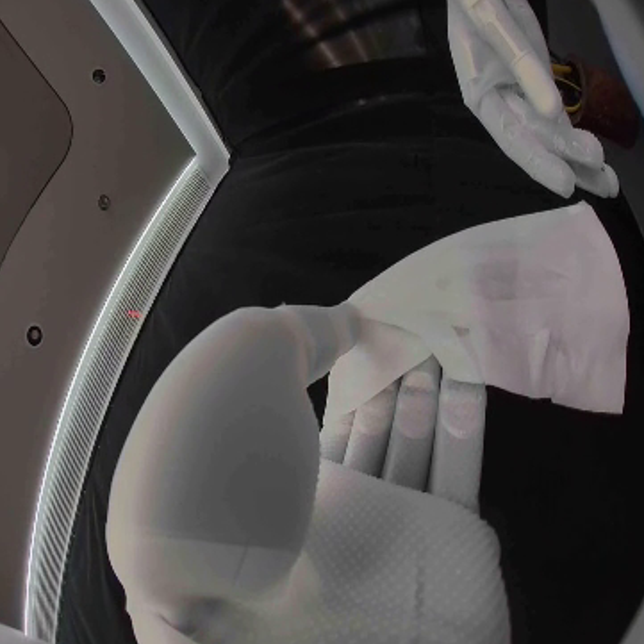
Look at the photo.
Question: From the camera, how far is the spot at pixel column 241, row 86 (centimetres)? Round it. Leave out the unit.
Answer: 105

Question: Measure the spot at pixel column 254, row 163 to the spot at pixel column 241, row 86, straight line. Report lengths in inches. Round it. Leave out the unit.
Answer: 14

